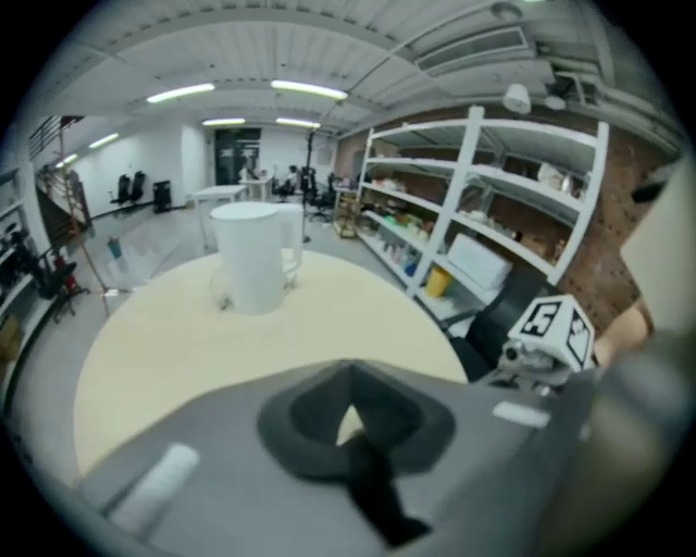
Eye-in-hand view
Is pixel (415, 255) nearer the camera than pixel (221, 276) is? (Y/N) N
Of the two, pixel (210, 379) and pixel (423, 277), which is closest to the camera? pixel (210, 379)
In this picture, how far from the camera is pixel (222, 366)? 9.9 inches
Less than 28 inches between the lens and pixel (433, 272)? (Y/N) N
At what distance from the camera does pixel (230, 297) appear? 14.5 inches
